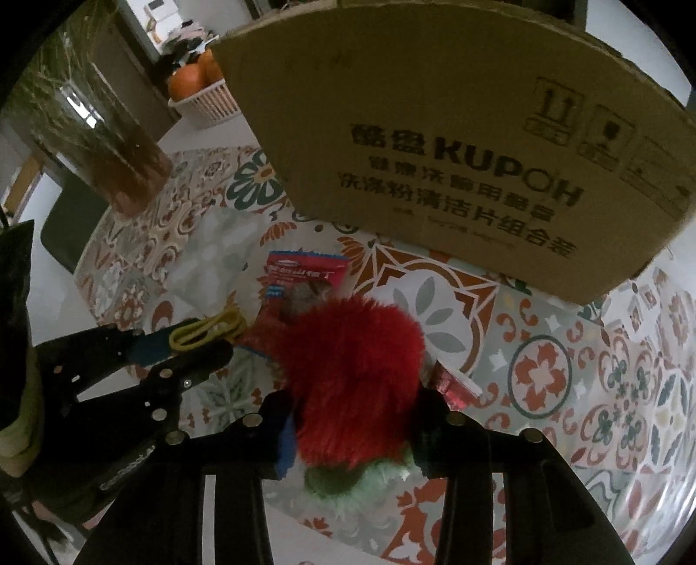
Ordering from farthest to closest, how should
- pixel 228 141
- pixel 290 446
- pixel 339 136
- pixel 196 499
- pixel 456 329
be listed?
pixel 228 141 → pixel 456 329 → pixel 339 136 → pixel 290 446 → pixel 196 499

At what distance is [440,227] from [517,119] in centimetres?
8.6

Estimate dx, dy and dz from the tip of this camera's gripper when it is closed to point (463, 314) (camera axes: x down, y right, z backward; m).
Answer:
(-0.027, 0.070, -0.031)

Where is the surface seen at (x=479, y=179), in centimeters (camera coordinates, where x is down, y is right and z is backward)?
(-5.2, 5.5, -9.9)

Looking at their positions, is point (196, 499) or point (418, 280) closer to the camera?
point (196, 499)

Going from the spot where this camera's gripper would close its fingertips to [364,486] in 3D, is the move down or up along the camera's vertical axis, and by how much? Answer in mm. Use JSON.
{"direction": "down", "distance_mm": 41}

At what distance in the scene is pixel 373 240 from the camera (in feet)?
0.626

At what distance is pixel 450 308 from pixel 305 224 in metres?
0.129

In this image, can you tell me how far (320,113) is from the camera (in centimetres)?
9.9

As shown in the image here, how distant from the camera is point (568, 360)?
13.3cm

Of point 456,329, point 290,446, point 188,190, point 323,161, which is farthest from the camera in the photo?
point 188,190

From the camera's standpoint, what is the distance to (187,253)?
0.230 m

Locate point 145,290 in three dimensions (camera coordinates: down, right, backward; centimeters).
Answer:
(-1.0, -22.5, -22.9)

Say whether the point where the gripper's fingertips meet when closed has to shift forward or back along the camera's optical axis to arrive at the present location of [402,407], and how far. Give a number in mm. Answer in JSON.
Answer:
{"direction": "back", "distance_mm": 44}

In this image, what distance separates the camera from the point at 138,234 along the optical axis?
273 mm

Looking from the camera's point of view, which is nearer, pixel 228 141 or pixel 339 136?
pixel 339 136

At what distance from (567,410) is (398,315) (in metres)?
0.142

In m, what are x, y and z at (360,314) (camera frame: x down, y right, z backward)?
(0.006, 0.003, -0.098)

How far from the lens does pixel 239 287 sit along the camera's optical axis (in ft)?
0.660

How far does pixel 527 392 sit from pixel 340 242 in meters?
0.167

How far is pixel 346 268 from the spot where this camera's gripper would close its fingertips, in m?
0.081

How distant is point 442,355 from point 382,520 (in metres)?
0.113

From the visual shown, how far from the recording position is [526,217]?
0.336 ft

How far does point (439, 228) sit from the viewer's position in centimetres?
14.7

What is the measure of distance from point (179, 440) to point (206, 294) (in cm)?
16.8

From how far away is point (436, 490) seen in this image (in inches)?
4.92

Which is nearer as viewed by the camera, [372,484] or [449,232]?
[372,484]
